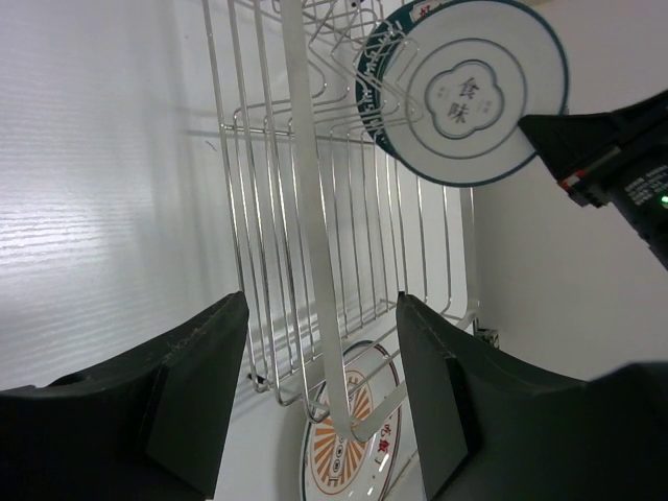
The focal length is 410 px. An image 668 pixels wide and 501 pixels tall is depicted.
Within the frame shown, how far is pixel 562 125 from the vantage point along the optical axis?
1.185 ft

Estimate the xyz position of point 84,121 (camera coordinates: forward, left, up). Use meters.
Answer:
(0.226, 0.142, 0.072)

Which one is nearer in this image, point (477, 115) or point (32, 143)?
point (32, 143)

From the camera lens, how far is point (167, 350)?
0.09 meters

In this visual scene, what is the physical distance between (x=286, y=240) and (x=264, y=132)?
0.10 m

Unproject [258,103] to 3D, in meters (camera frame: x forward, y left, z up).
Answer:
(0.344, 0.067, 0.124)

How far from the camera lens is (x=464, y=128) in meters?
0.41

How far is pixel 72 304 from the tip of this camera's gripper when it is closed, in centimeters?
15.4

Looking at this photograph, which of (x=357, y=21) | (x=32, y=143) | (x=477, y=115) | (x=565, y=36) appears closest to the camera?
(x=32, y=143)

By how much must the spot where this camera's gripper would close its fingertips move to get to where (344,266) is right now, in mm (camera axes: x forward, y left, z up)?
(300, -15, 1)

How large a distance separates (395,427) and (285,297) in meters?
0.25

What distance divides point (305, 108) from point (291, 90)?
0.01 m

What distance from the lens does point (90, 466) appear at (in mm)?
58

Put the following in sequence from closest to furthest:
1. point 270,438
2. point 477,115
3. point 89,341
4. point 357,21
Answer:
point 89,341 < point 270,438 < point 477,115 < point 357,21

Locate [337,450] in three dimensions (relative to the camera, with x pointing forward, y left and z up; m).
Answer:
(0.422, 0.000, -0.207)

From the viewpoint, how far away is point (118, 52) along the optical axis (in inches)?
9.61

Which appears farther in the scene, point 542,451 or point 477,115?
point 477,115

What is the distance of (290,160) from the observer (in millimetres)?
377

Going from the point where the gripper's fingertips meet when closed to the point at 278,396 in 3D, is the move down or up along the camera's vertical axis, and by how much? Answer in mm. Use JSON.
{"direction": "down", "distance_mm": 90}

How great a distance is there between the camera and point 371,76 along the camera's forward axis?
435 millimetres

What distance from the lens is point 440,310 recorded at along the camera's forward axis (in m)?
0.70

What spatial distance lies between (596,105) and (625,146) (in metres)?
0.68

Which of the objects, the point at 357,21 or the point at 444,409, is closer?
the point at 444,409

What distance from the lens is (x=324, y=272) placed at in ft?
0.76

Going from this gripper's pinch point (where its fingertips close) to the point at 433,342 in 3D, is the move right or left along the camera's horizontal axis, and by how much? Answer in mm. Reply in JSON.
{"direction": "right", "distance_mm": 29}

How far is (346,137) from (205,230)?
0.735 feet

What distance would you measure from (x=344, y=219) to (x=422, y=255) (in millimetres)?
209
